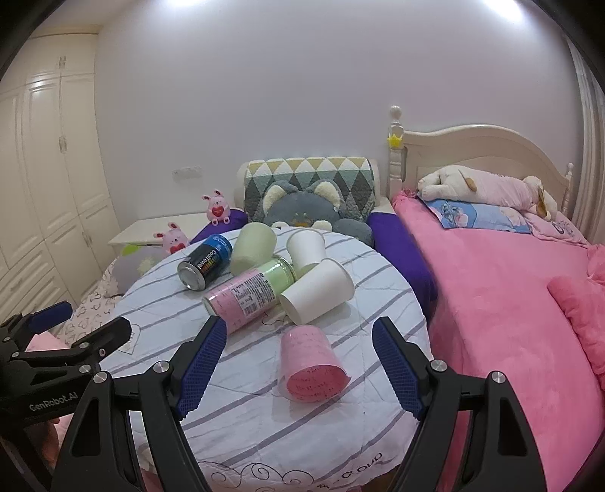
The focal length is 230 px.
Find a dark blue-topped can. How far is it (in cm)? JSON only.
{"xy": [207, 261], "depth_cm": 39.0}
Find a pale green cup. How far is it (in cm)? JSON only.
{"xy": [252, 248], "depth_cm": 39.8}
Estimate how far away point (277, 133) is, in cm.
114.1
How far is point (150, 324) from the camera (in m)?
0.317
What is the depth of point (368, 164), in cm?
108.6
